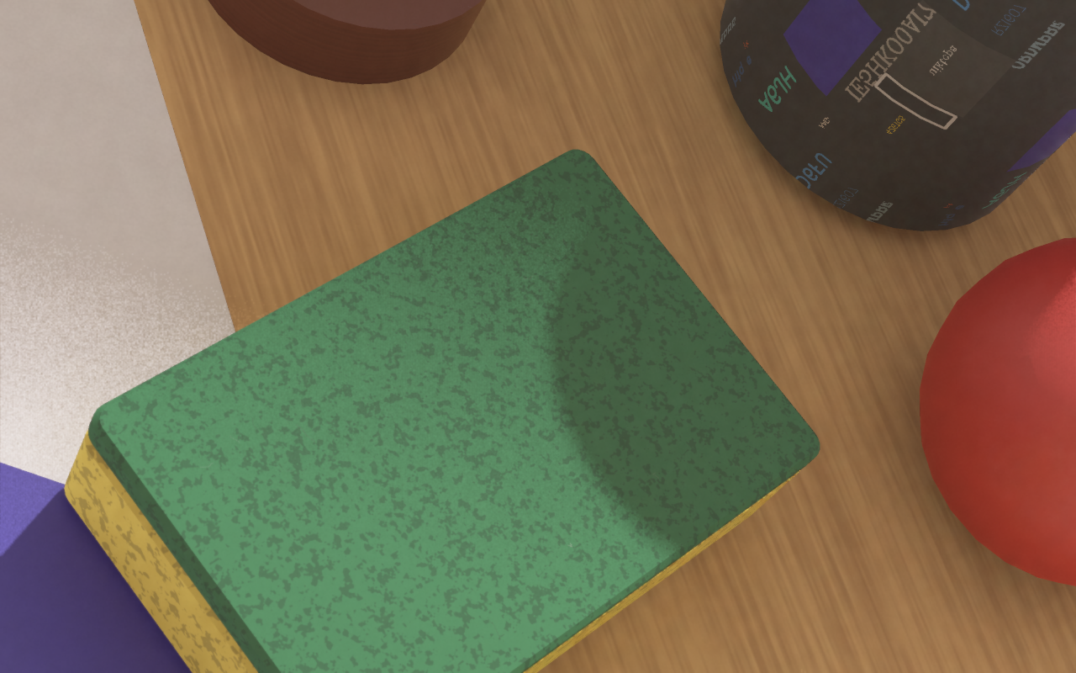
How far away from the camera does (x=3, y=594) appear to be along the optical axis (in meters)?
0.344

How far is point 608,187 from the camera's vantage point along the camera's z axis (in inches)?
15.40

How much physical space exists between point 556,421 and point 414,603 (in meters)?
0.045

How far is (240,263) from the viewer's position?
390mm

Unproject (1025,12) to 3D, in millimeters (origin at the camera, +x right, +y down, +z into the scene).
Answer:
(90, -60, 384)

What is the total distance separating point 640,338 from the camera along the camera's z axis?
37.7 centimetres

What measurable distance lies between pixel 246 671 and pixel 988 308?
0.517 feet

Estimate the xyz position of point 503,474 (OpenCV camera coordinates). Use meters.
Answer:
(-0.006, 0.024, 0.353)

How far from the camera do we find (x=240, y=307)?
38.5cm

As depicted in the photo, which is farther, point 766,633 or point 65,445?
point 766,633

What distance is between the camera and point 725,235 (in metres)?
0.435

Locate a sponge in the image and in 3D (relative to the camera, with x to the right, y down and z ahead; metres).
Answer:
(442,448), at (-0.016, 0.019, 0.352)

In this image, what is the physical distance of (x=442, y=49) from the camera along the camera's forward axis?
0.422 meters

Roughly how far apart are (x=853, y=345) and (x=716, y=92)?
0.065 metres

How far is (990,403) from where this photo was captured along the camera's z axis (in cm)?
38.4

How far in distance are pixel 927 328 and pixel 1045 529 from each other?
7.1 cm

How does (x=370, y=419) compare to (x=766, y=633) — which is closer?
(x=370, y=419)
